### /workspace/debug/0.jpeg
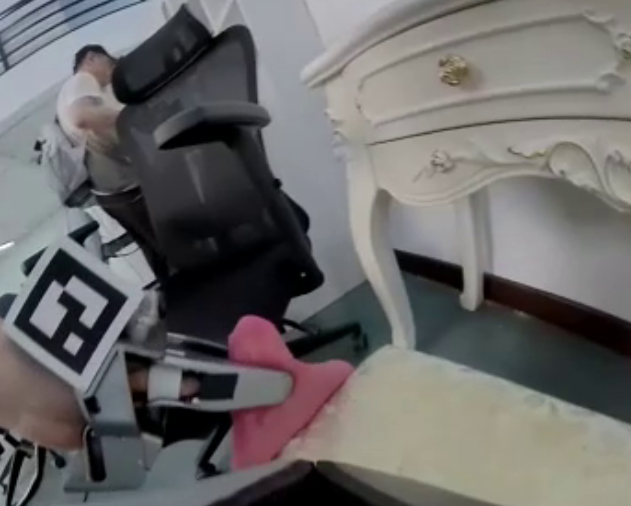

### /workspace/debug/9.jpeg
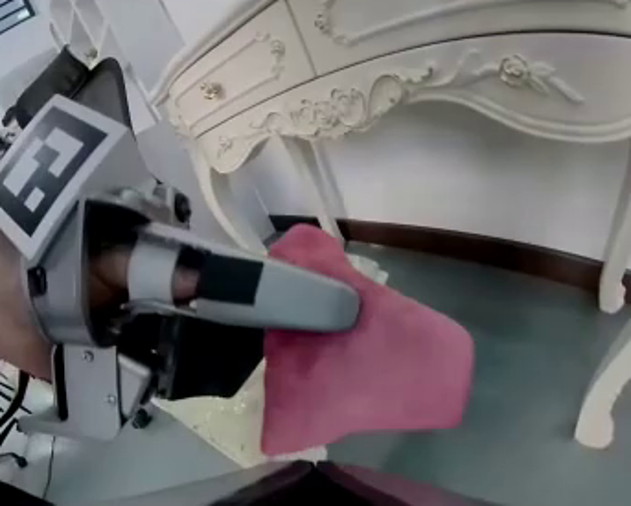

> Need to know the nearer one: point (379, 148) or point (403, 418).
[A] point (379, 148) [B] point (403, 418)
[B]
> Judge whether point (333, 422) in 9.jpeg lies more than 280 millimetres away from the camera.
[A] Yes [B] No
[B]
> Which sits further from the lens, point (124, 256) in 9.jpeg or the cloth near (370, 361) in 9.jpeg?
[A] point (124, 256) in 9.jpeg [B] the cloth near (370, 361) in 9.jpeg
[B]
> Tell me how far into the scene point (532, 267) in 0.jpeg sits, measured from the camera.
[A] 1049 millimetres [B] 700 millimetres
[B]
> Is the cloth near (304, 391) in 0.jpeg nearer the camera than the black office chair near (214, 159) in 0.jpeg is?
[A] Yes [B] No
[A]
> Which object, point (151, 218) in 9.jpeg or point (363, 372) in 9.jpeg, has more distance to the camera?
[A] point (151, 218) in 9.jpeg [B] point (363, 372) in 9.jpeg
[B]
